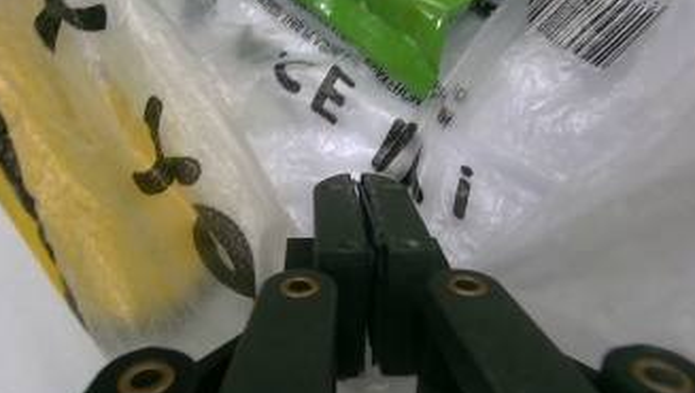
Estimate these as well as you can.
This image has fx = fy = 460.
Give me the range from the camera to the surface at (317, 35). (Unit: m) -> 0.132
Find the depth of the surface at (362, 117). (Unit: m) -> 0.122
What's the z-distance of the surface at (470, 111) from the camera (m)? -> 0.118
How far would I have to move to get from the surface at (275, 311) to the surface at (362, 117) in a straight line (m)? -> 0.069
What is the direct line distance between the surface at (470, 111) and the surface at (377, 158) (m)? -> 0.026
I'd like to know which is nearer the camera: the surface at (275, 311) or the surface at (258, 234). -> surface at (275, 311)
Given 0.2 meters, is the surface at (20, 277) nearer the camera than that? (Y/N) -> Y
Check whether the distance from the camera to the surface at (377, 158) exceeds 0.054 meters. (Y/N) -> Y
